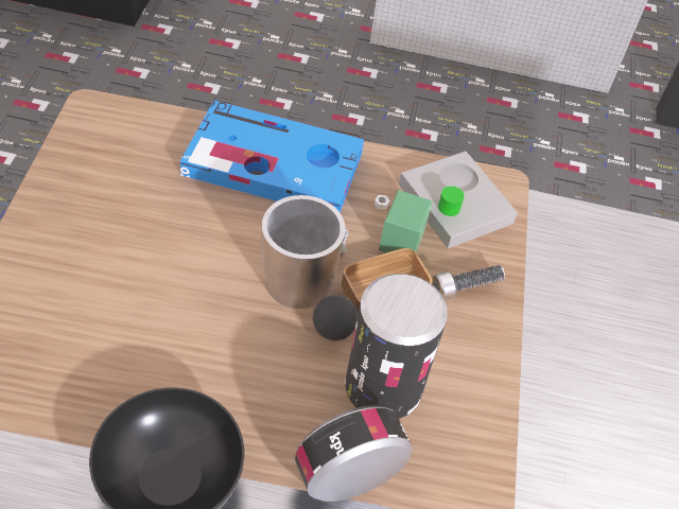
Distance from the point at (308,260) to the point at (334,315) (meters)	0.054 m
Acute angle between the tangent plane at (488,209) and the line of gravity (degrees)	90 degrees
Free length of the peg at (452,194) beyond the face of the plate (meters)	0.020 m
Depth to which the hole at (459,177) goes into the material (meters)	0.005 m
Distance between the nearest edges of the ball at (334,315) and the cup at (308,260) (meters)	0.009 m
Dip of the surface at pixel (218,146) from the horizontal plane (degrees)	0 degrees
